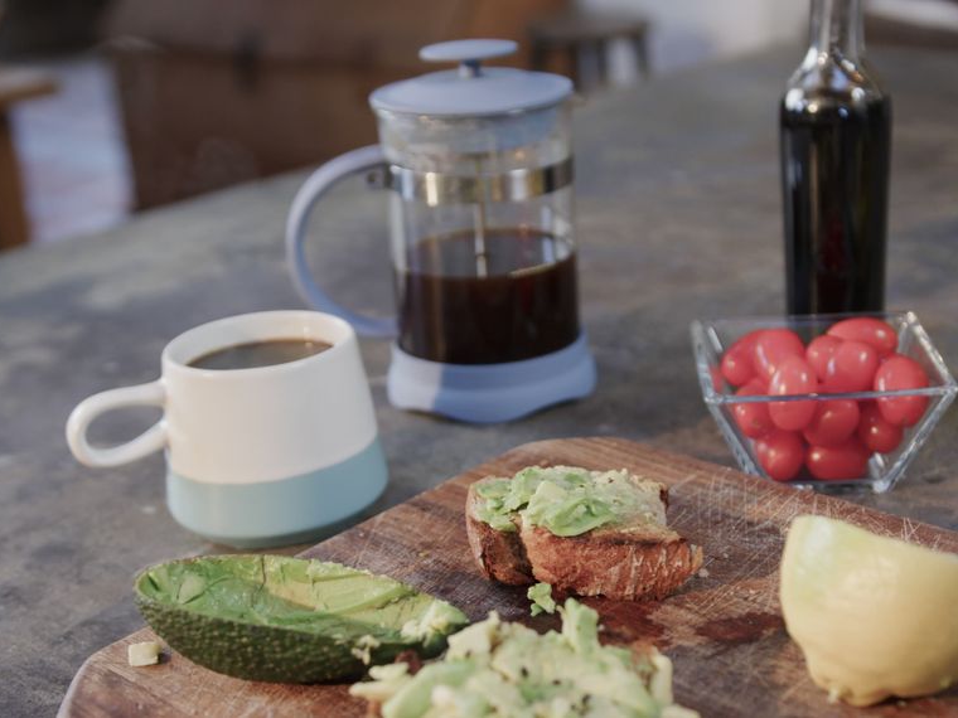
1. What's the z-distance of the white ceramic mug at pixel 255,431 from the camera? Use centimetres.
82.4 cm.
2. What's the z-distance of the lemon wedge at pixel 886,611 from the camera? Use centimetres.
68.1 cm.
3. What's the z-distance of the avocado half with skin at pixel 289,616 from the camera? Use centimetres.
73.8 cm.
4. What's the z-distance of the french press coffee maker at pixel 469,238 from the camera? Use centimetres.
95.9 cm.
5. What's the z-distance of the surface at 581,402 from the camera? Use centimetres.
98.5 cm.
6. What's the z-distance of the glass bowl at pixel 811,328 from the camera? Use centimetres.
91.8 cm.
